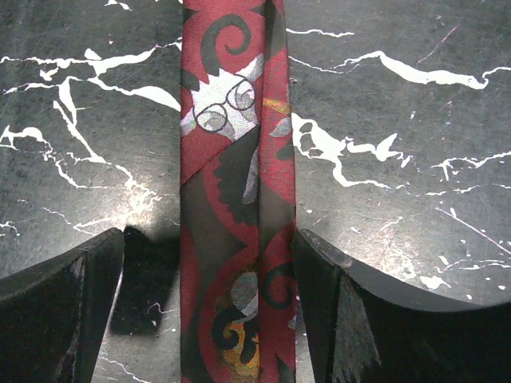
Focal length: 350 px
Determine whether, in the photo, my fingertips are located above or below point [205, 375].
above
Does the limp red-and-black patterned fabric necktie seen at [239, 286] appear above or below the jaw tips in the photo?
below
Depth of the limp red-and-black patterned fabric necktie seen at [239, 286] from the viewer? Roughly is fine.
approximately 144 mm
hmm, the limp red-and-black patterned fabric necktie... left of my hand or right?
right
